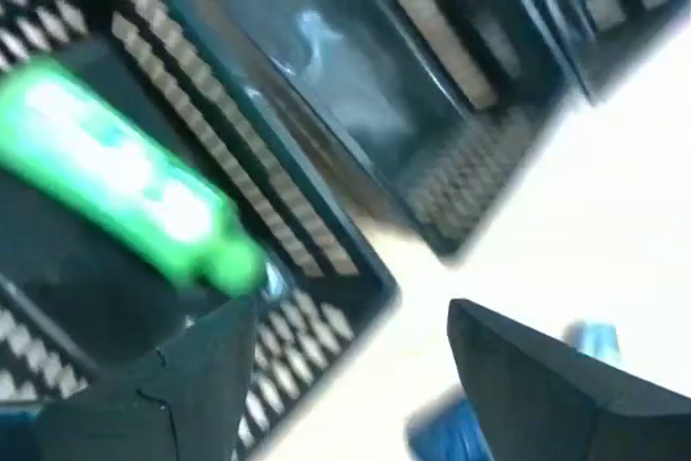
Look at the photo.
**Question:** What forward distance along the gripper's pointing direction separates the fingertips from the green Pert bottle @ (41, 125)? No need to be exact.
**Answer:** Around 3cm.

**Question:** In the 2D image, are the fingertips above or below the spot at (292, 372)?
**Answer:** Above.

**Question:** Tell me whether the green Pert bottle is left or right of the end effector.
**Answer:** Left.

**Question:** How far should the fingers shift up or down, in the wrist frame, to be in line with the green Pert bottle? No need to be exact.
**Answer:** 4cm up.

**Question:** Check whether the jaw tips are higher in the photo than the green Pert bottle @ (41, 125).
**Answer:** No.

